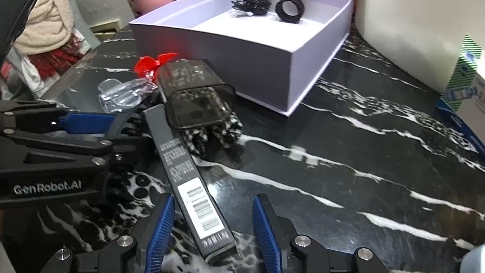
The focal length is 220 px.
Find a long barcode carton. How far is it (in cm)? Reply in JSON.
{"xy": [211, 232], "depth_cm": 9.8}
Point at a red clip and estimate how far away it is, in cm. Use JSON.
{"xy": [148, 66], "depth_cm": 20.2}
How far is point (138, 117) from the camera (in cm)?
17.6
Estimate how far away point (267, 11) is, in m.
0.320
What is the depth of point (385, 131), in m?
0.143
